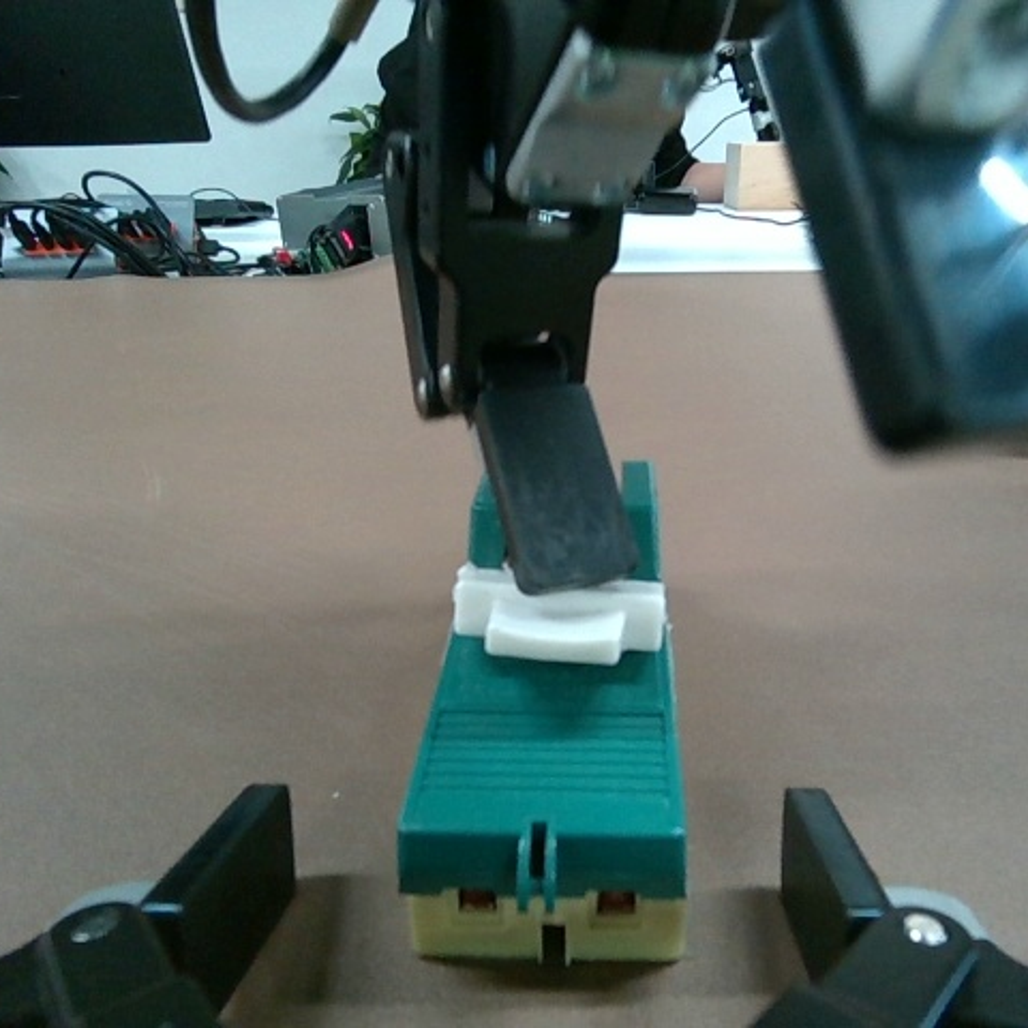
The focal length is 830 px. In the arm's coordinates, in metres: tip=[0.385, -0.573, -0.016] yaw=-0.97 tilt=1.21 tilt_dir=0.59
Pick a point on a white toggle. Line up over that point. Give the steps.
White toggle: at (557, 617)
Where the gripper would land: (539, 837)
Gap right in the image ≈ 0.005 m
Gap up in the image ≈ 0.012 m
Image right, in the arm's axes = (cos(yaw), sin(yaw)) = (cos(-0.97), sin(-0.97)) = (0.565, -0.825)
Image up, in the arm's axes = (-sin(yaw), cos(yaw)) = (0.825, 0.565)
Move = gap right × image right + gap up × image up = 0.005 × (0.565, -0.825) + 0.012 × (0.825, 0.565) = (0.013, 0.003) m
Goal = tip + move = (0.385, -0.573) + (0.013, 0.003) = (0.398, -0.570) m
Length of the move = √(0.013² + 0.003²) = 0.013 m
Already lined up (within 0.02 m)? 0.013 < 0.02, so yes
